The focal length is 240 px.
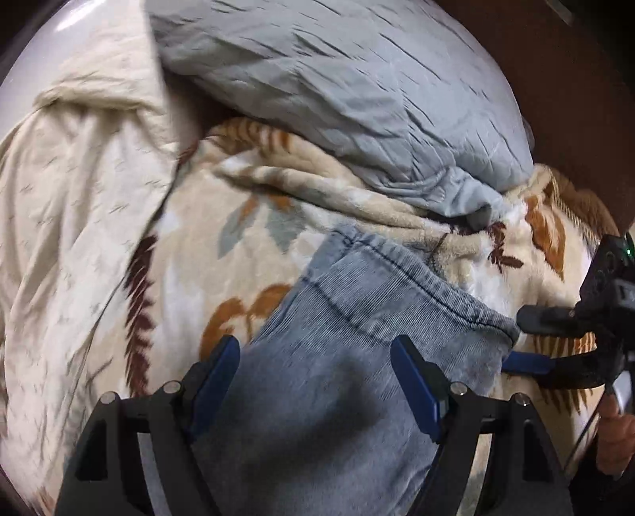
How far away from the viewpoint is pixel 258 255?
0.207m

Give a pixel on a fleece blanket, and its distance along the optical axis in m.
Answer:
(191,278), 0.200 m

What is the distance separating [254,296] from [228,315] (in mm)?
26

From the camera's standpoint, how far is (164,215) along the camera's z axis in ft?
0.738

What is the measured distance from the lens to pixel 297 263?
0.656ft

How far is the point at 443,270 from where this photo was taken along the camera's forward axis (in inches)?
7.14

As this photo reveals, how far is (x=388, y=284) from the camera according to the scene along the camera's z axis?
7.05 inches

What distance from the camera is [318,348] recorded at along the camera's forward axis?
0.163 meters

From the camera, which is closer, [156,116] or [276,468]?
[276,468]

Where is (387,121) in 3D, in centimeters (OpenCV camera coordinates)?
(6.1, -12.5, 16.8)

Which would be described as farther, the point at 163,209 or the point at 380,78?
the point at 163,209

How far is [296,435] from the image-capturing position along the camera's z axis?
0.131m

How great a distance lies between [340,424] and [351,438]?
1.3 centimetres

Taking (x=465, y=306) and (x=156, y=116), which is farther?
(x=156, y=116)

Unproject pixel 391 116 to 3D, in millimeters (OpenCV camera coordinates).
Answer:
(65, -130, 166)

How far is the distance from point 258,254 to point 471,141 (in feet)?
0.731

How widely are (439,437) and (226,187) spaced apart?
283 mm

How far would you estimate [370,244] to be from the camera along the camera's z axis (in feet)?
0.631

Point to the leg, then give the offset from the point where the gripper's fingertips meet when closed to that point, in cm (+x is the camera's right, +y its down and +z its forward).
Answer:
(397, 286), offset (6.4, -2.4, 4.7)
